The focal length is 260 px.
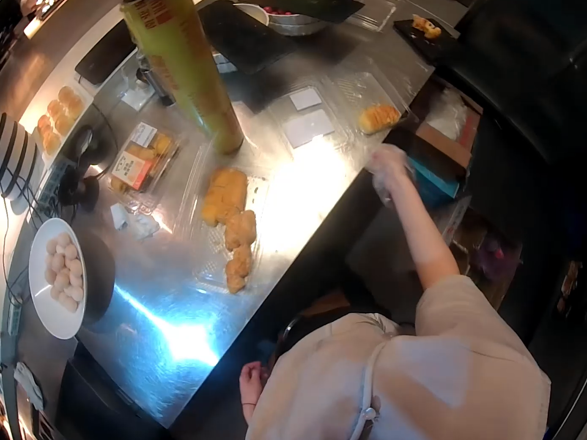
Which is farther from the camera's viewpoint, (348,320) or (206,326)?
(206,326)

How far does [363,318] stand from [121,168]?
681 mm

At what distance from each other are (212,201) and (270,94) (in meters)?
0.330

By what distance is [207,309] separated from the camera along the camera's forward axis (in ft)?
1.842

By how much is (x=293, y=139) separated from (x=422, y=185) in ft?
3.237

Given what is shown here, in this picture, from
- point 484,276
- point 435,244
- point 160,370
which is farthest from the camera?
point 484,276

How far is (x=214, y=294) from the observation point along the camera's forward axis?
56.0 cm

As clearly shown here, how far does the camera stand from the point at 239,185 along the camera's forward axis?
0.581m

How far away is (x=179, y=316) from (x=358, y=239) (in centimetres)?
108.6

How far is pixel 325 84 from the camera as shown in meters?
0.662

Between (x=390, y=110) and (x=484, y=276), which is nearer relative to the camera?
(x=390, y=110)

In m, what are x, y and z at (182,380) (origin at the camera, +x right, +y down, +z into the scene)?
(-0.295, 0.407, 0.534)

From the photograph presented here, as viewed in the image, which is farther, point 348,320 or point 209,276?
point 209,276

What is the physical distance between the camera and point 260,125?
64.5 cm

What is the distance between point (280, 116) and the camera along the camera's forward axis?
0.647 metres

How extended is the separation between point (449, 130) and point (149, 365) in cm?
148.9

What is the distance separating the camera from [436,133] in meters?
1.026

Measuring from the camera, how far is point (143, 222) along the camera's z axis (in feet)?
1.956

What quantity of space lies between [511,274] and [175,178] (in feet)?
5.088

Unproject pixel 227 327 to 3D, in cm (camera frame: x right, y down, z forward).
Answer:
(-15.6, 24.7, 55.6)

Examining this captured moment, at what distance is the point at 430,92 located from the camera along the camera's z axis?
3.448ft

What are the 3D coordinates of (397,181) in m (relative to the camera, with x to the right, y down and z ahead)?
(0.188, -0.071, 0.442)

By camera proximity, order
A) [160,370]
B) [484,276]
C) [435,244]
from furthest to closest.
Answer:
[484,276] → [160,370] → [435,244]
